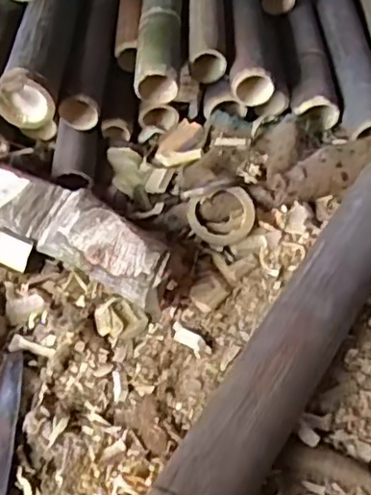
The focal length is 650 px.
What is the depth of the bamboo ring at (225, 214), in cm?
74.8
